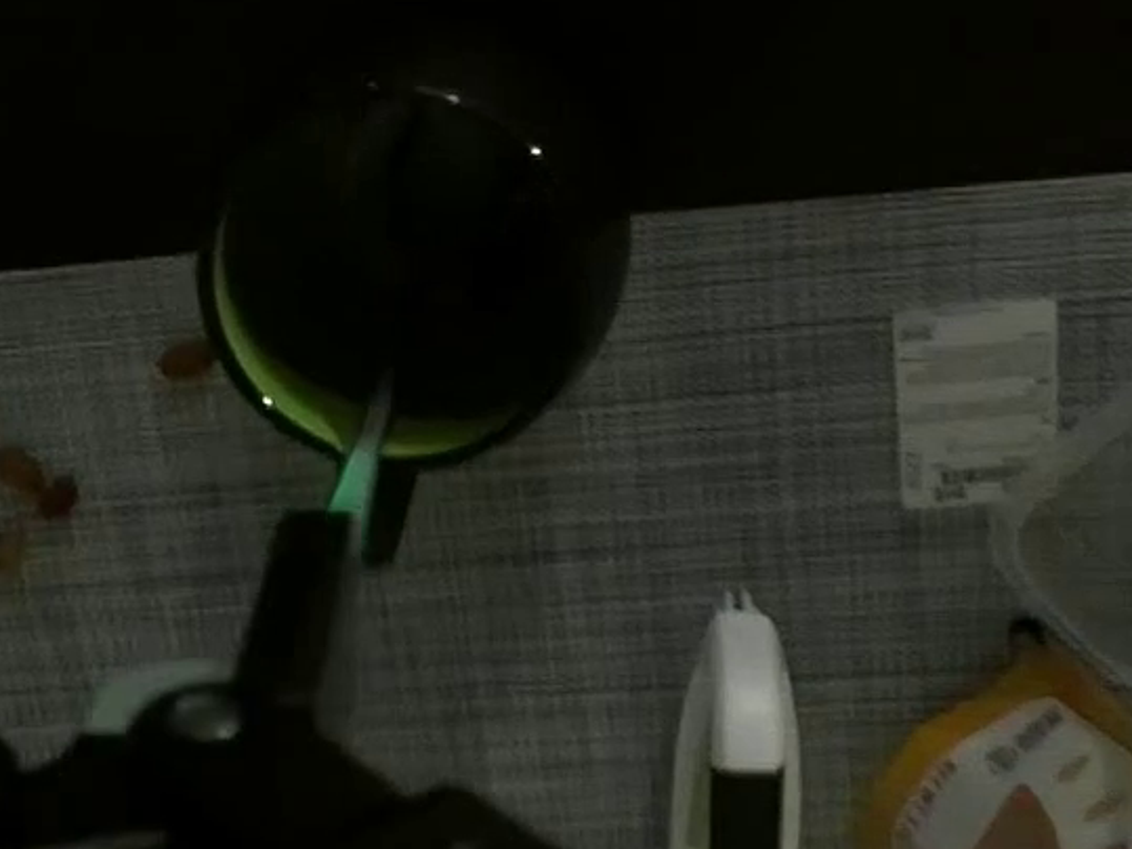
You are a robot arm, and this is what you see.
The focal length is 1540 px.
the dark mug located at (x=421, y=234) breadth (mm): 99
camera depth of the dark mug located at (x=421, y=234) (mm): 351
